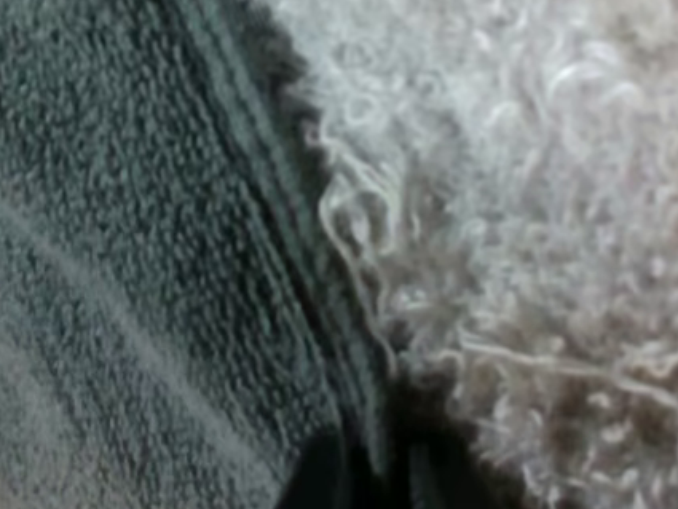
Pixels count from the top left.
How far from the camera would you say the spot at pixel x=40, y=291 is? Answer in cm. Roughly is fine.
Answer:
15
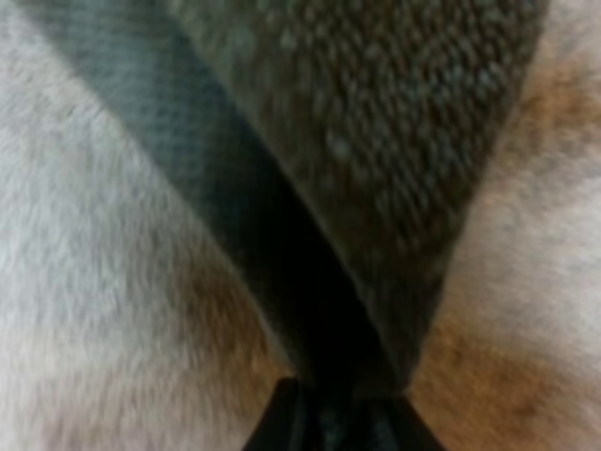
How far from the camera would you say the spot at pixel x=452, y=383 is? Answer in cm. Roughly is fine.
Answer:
15
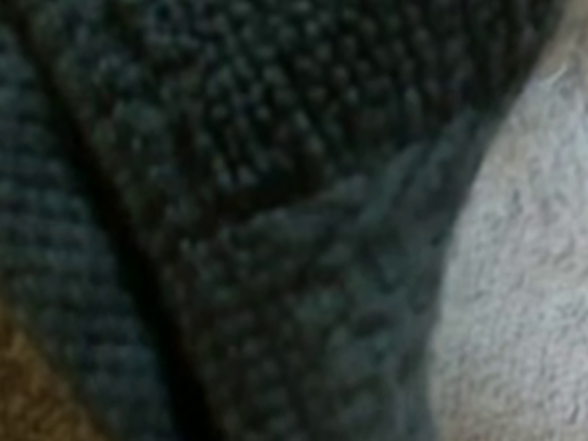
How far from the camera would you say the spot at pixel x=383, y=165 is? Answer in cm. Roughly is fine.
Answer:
14
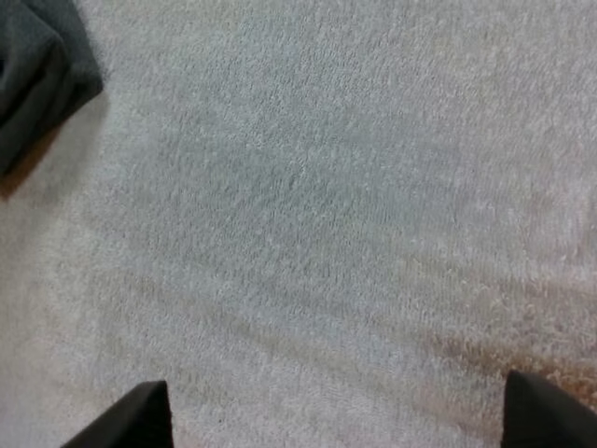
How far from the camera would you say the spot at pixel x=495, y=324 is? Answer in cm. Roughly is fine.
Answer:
29
